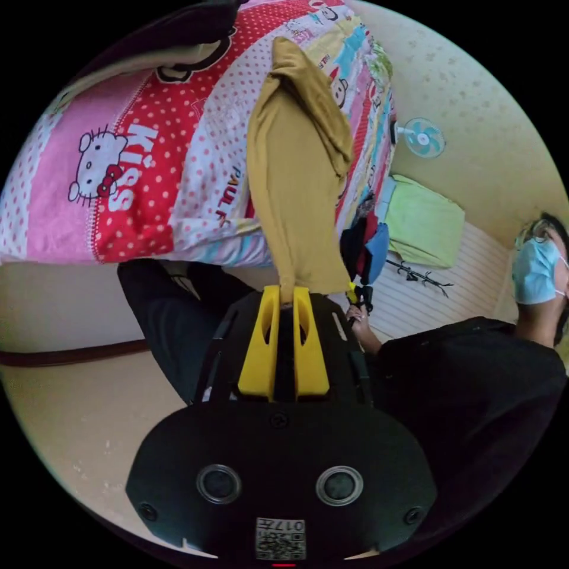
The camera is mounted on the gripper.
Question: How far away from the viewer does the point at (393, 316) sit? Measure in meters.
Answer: About 2.19 meters.

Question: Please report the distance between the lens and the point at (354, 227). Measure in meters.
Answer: About 0.82 meters.

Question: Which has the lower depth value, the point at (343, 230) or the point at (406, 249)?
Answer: The point at (343, 230).

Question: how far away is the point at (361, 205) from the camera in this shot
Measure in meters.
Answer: About 0.80 meters.

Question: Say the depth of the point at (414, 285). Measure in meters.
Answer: About 1.97 meters.

